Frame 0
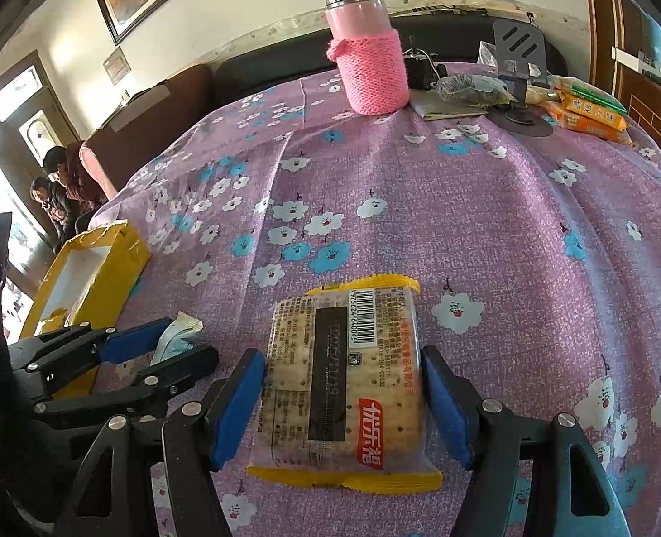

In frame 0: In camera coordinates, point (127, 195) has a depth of 36.3 cm.
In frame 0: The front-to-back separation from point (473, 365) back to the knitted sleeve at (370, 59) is 12.8 cm.
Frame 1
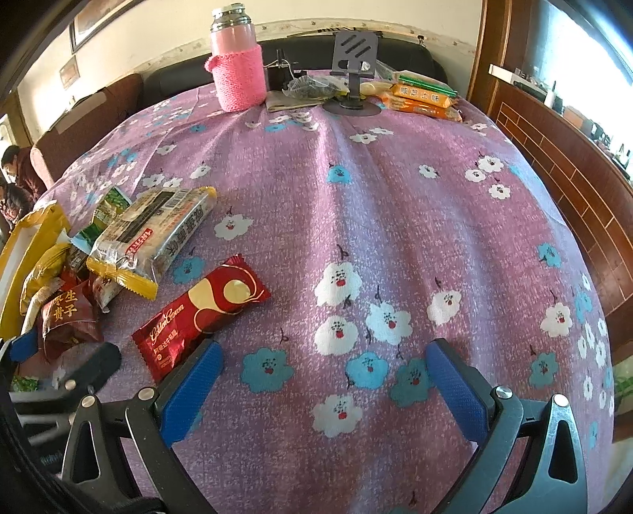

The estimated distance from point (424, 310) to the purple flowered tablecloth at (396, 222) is 6.0 cm.
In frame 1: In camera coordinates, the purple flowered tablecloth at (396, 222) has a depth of 14.8 cm.
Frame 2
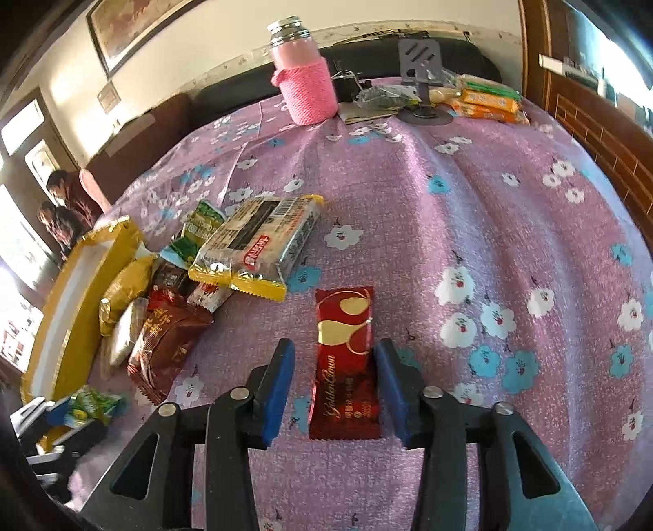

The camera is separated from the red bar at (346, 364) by 10.9 cm.
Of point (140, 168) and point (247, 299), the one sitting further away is point (140, 168).
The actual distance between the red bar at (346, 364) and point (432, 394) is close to 4.4 cm.
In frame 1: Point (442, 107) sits 24.9 cm from the camera.
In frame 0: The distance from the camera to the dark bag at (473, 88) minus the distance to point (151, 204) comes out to -5.6 cm.
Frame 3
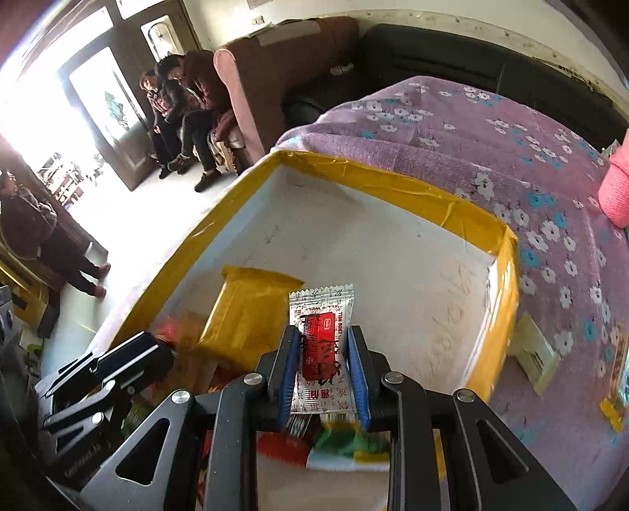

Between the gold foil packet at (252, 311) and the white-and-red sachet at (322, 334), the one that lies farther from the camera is the gold foil packet.
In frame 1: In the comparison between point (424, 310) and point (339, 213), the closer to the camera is point (424, 310).
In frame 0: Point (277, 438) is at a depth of 9.1 cm.
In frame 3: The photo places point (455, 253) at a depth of 16.6 cm.
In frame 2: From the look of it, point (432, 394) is 7.4 cm from the camera.
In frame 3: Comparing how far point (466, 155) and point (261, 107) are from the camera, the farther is point (261, 107).
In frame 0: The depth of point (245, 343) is 14.7 cm.
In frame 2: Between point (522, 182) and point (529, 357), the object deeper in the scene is point (522, 182).
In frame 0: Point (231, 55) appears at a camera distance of 132.3 cm.
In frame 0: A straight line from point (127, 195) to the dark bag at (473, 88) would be 52.2 cm long.
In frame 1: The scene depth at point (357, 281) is 12.0 cm.
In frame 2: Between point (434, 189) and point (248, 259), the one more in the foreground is point (248, 259).
